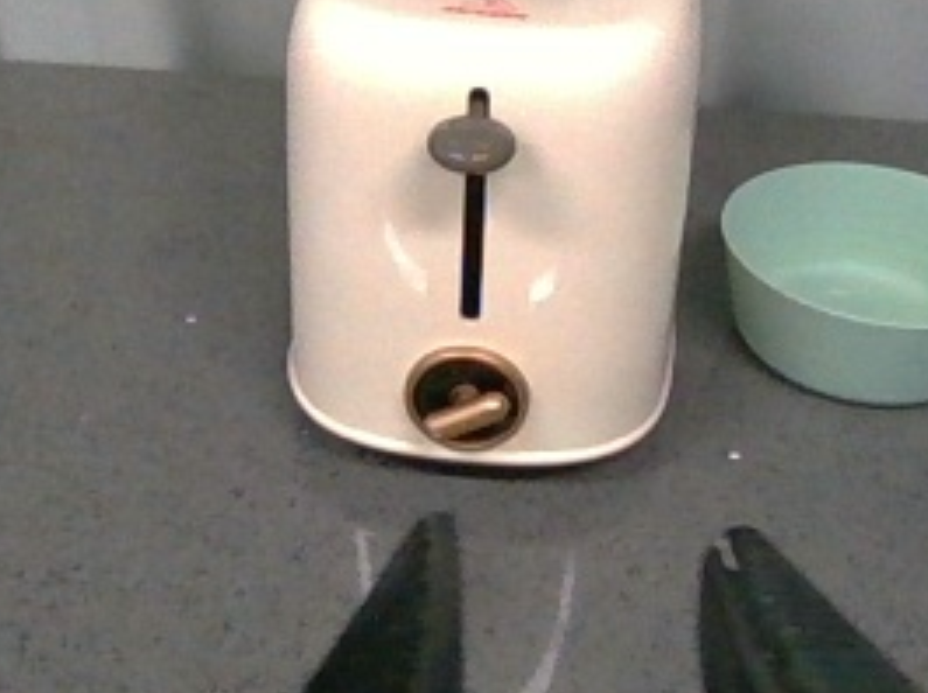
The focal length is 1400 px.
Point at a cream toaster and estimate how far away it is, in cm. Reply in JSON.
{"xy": [492, 124], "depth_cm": 38.1}
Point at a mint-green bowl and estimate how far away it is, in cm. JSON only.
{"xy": [880, 281], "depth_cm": 58.8}
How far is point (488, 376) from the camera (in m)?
0.43
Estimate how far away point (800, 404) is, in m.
0.52
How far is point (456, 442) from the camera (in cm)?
44.6
